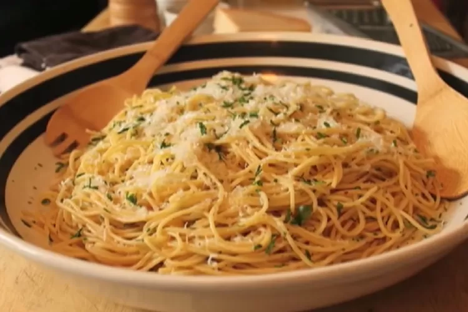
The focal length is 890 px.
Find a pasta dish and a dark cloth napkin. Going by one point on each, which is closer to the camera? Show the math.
Pasta dish: pixel (241, 181), depth ≈ 59.2 cm
Dark cloth napkin: pixel (78, 45), depth ≈ 87.9 cm
Comparison: 59.2 < 87.9
Answer: pasta dish
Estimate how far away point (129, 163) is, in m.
0.629
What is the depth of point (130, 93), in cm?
73.3
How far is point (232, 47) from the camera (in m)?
0.773
